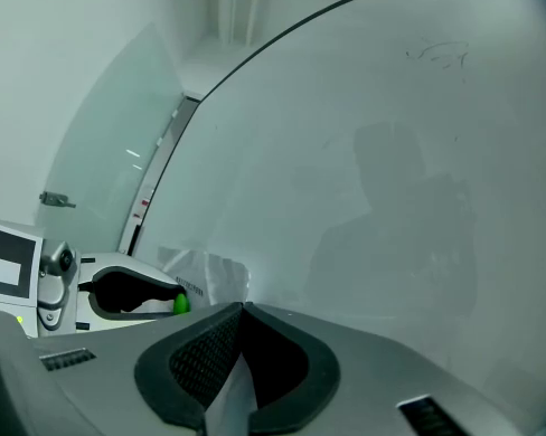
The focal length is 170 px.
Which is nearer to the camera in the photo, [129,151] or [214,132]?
[214,132]

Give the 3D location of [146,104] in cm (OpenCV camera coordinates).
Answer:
(-95.3, -90.1, 92.8)

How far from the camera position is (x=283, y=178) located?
0.414 ft

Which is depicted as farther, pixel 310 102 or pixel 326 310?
pixel 310 102

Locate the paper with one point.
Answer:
[229, 414]

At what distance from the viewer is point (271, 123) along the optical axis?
0.533ft

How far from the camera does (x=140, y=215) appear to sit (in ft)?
4.57

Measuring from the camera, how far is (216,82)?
1412 millimetres

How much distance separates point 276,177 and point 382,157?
75mm

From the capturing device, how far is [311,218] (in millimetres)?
98

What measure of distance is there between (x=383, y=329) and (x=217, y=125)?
1.132 feet

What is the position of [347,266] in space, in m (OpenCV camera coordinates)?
(0.039, 0.025, 0.085)

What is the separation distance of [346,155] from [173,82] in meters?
1.79

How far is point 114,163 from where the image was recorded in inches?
33.99

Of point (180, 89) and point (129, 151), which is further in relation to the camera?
point (180, 89)

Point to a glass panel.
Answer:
(100, 168)

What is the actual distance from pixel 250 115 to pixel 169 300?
0.25 meters

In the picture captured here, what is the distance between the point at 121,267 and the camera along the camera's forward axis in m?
0.12

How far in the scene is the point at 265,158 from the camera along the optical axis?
0.15 metres
